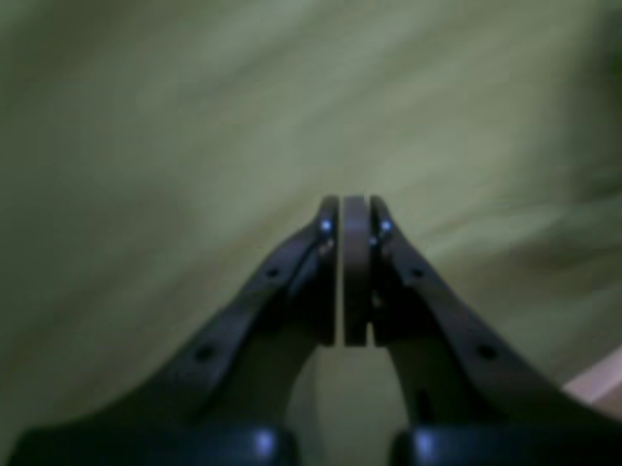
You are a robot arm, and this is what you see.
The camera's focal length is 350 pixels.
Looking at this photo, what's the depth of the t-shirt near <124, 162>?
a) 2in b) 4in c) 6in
c
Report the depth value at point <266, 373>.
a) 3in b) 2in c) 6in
a
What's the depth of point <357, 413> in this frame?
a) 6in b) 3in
a
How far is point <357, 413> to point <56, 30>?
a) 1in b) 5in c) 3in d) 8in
d
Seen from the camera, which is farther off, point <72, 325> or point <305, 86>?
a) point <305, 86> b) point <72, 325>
a
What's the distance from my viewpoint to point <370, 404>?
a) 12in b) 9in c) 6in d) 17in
c
